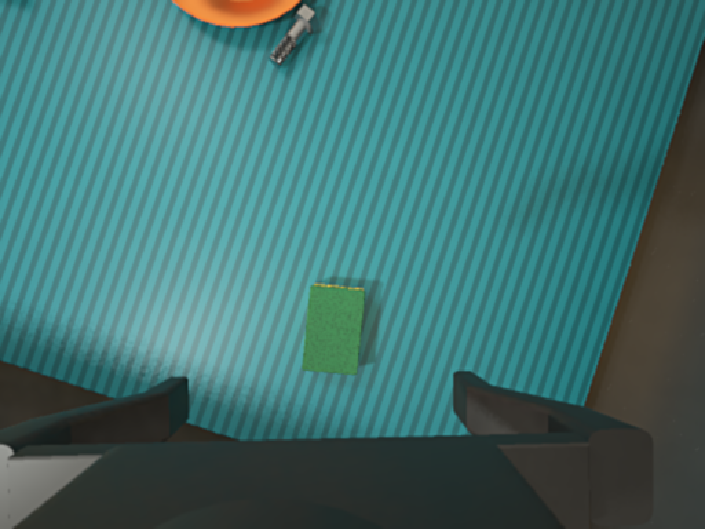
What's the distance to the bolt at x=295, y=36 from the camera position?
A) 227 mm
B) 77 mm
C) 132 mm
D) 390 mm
D

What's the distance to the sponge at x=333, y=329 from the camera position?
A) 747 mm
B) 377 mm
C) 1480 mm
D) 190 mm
B

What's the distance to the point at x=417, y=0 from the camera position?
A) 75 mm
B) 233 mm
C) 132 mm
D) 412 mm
D

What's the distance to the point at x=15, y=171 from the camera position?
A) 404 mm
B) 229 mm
A

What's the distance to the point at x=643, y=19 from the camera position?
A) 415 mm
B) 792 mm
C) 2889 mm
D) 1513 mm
A

